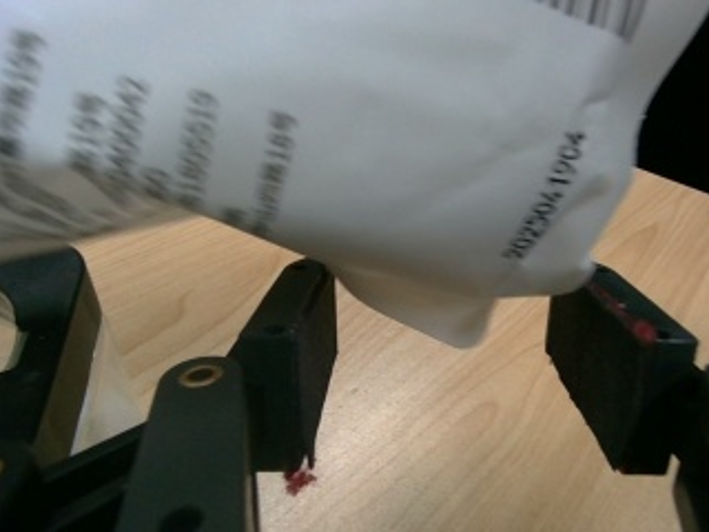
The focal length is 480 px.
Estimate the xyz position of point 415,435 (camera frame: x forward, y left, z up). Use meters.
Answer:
(0.169, -0.022, -0.060)

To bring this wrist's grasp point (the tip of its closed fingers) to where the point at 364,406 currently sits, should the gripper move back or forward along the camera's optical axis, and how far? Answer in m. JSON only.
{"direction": "forward", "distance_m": 0.066}

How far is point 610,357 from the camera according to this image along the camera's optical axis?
7.1 cm

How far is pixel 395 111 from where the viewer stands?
0.05 meters

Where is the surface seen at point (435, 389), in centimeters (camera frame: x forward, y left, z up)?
(18.5, -3.2, -4.8)

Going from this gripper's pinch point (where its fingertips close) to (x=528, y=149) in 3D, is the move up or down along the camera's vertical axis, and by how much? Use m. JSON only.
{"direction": "up", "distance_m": 0.021}

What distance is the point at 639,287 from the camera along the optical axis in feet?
0.79

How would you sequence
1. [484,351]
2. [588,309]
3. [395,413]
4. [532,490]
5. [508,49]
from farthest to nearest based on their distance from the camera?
[484,351] → [395,413] → [532,490] → [588,309] → [508,49]

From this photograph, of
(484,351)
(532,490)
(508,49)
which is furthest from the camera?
(484,351)

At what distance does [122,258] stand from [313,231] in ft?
0.68

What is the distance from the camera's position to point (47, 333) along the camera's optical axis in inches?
3.21

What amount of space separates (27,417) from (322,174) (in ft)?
0.17

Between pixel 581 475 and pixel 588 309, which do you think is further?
pixel 581 475

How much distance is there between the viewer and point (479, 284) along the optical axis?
0.205 ft

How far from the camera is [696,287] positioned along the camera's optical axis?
24.3 centimetres

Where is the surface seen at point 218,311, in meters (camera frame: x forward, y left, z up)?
(0.215, 0.059, -0.020)

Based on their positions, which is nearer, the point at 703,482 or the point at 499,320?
the point at 703,482

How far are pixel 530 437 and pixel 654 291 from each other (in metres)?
0.13

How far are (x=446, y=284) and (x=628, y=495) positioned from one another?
14.1 centimetres

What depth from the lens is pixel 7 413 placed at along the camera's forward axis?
0.224 ft

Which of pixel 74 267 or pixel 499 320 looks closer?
pixel 74 267

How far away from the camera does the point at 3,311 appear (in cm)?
10.0

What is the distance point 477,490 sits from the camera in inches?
6.03

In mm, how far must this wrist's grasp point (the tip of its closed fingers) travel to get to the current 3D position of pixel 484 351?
101

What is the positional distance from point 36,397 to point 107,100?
4.2cm

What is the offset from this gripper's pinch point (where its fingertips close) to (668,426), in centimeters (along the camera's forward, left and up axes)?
(-4.8, -2.5, -1.5)

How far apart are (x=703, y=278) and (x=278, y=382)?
272mm
